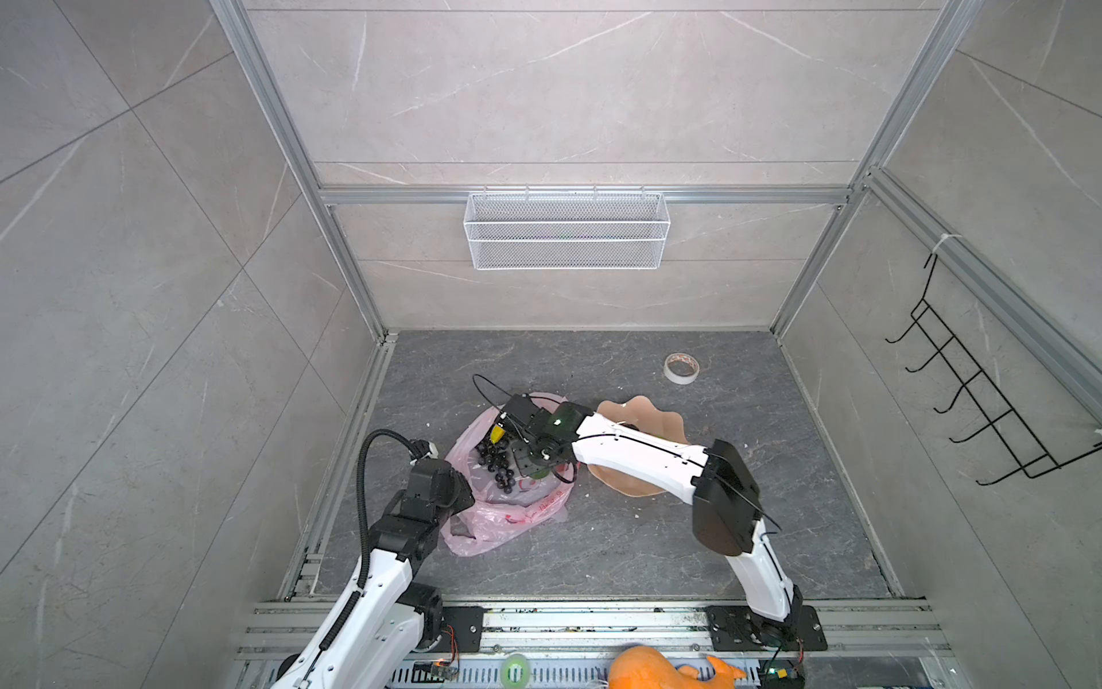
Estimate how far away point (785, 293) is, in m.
1.170
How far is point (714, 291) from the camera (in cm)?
116.9
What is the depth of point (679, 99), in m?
0.794
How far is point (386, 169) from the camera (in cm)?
89.7
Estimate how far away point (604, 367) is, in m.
1.146
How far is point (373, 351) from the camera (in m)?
1.252
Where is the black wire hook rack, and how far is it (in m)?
(941, 337), 0.751 m
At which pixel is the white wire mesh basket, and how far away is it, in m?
(502, 239), 0.894 m
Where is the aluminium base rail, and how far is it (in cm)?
(270, 632), 76.3 cm
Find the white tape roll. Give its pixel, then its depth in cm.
(669, 376), 110.8 cm
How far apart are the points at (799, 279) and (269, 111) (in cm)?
125.1
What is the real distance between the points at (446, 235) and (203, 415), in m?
0.609
